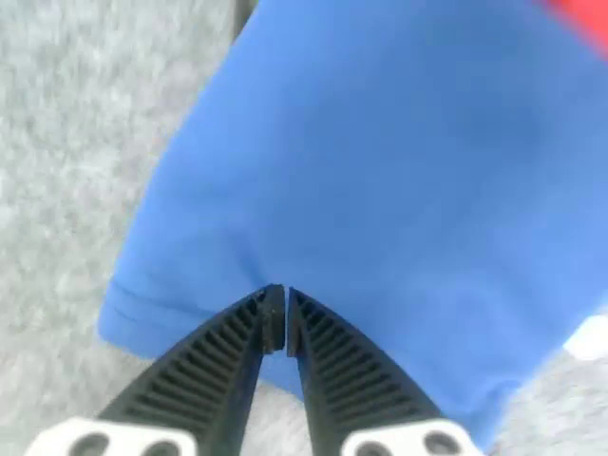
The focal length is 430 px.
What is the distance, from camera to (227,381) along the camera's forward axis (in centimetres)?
9.3

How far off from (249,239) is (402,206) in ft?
0.186

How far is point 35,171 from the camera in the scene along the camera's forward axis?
0.178 metres

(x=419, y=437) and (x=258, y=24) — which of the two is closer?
(x=419, y=437)

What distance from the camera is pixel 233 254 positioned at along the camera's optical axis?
15.1 centimetres

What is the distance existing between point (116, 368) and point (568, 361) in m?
0.235

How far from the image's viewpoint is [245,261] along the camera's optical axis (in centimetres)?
15.1

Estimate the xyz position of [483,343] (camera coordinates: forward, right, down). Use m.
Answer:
(0.158, 0.062, 0.042)

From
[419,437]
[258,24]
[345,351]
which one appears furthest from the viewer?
[258,24]

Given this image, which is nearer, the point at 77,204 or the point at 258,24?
the point at 258,24

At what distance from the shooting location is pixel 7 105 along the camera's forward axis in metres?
0.170

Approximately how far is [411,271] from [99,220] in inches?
5.27

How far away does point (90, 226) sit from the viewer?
18.7cm

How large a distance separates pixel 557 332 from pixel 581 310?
12mm

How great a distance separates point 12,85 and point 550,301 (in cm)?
22.0

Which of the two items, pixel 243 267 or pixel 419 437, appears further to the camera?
pixel 243 267

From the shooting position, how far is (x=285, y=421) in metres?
0.225

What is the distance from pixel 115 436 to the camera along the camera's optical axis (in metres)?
0.071

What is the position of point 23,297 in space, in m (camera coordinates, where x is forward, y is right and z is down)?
(0.193, -0.131, 0.031)

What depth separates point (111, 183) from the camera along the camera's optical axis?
18.3 cm

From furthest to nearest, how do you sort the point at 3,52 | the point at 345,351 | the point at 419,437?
the point at 3,52 → the point at 345,351 → the point at 419,437

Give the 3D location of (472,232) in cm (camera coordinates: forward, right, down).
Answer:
(15.6, 5.8, 0.1)
